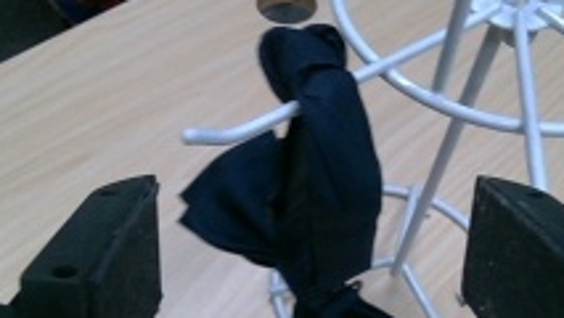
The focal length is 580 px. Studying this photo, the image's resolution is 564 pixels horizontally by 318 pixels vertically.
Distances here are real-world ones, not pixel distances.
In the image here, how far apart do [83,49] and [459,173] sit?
291 millimetres

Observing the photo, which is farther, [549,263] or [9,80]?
[9,80]

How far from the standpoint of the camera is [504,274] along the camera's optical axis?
0.313 ft

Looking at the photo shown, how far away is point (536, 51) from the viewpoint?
0.467 m

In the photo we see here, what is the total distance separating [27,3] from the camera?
1.458 metres

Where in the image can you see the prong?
(247, 128)

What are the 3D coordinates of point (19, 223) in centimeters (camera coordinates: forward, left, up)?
(34.9, 16.1, -4.0)

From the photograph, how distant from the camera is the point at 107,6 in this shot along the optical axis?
110.8cm

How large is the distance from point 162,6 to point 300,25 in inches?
4.44

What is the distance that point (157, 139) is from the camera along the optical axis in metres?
0.395

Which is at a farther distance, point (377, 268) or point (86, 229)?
point (377, 268)

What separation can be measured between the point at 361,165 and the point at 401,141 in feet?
0.885

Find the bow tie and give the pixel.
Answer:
[319, 208]

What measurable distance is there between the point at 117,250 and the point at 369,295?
0.875ft

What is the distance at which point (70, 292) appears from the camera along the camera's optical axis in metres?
0.071

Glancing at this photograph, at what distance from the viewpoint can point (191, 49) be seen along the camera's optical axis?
1.480 feet

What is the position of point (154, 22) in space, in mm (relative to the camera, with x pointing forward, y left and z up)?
(468, 101, 107)

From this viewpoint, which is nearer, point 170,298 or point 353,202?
point 353,202

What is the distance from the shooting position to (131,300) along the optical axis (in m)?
0.086
